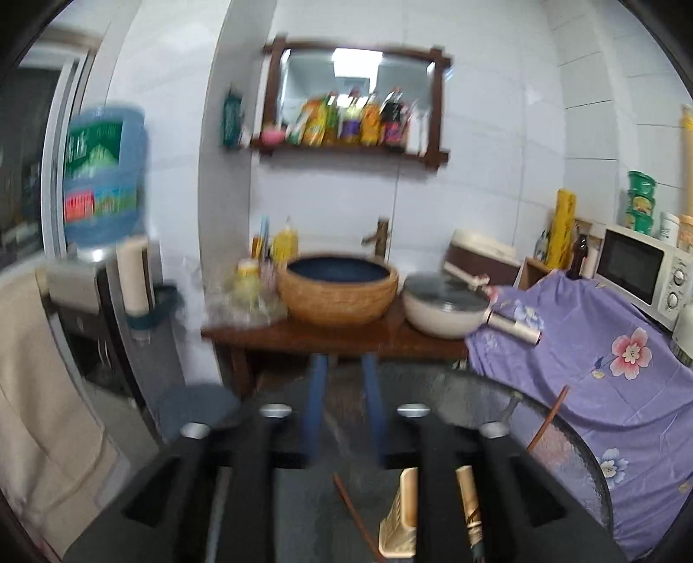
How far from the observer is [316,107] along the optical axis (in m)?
0.80

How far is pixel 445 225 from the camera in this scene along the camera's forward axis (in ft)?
3.42

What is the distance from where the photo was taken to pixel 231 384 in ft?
2.92

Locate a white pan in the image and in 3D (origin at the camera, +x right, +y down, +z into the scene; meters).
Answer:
(446, 310), at (0.273, 0.050, 0.685)

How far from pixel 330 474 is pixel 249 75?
121.8 centimetres

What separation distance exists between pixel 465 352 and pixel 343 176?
777 millimetres

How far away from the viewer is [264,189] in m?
1.00

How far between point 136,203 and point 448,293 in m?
0.99

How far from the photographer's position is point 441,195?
3.275ft

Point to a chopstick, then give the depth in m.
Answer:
(548, 420), 0.199 m

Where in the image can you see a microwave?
(641, 273)

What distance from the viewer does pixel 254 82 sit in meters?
0.77

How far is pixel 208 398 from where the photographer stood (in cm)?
75.9

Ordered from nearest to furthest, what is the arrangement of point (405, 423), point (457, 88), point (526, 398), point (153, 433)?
point (405, 423)
point (526, 398)
point (153, 433)
point (457, 88)

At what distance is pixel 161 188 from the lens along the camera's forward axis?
0.60 meters

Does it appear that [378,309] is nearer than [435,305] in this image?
No

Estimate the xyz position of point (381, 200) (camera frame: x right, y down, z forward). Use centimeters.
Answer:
(14.2, -36.5, 101.3)

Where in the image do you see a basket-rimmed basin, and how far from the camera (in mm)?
(338, 288), 685 mm

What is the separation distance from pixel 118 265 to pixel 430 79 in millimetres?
1252

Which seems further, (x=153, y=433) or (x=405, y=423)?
(x=153, y=433)

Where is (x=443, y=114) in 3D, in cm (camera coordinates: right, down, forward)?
(40.4, -73.5, 86.6)
